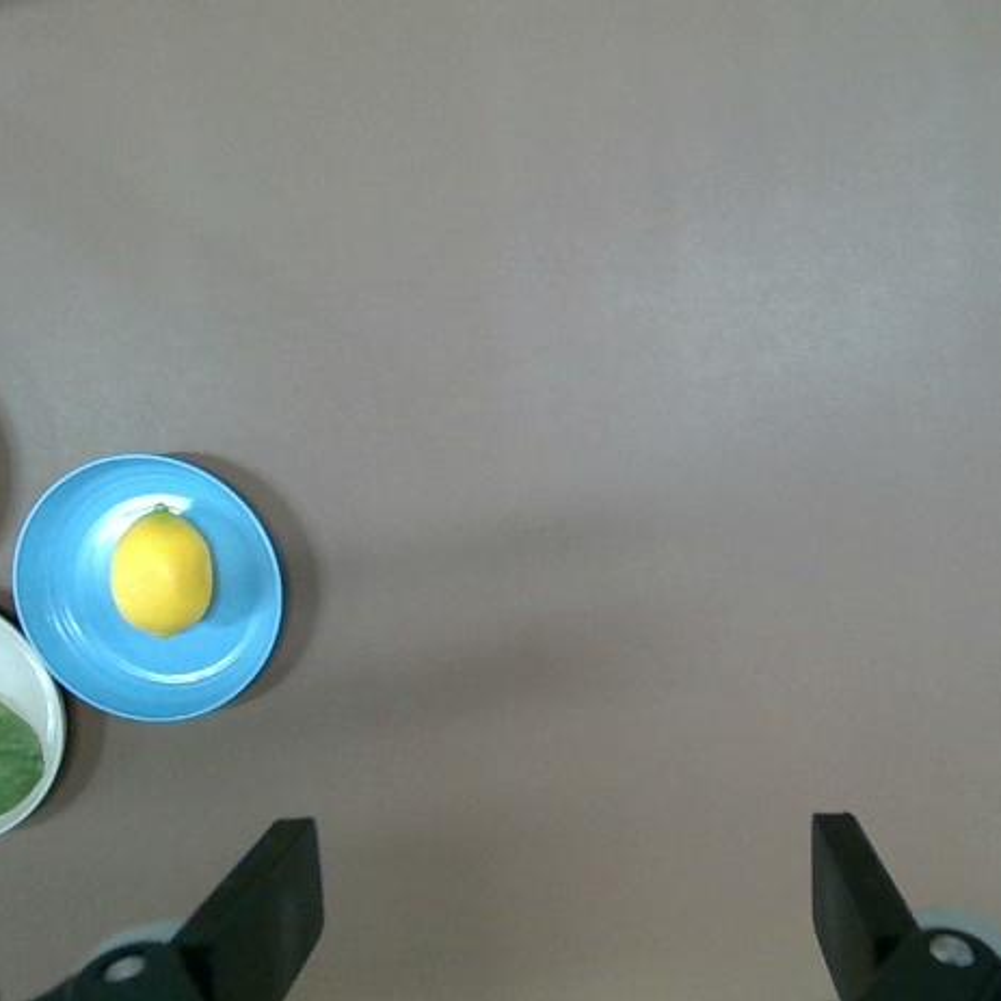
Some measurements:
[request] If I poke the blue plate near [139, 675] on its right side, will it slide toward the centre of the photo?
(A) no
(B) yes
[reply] A
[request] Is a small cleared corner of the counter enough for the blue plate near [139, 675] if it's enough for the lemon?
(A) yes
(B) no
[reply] B
